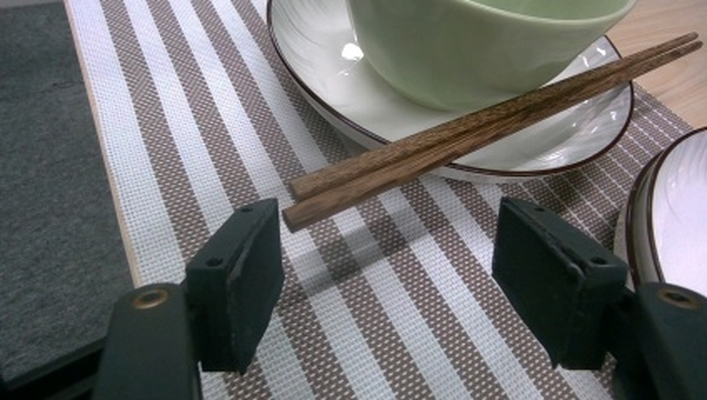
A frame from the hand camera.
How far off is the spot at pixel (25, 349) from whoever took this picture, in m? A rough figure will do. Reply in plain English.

Roughly 0.65 meters.

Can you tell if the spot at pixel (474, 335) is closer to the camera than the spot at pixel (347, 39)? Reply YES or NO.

YES

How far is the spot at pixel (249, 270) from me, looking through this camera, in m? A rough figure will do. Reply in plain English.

It's roughly 0.07 meters from the lens.

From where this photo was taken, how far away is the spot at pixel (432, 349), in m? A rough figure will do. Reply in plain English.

That's 0.13 meters.

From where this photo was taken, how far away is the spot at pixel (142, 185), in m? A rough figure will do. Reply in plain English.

Maybe 0.14 meters.

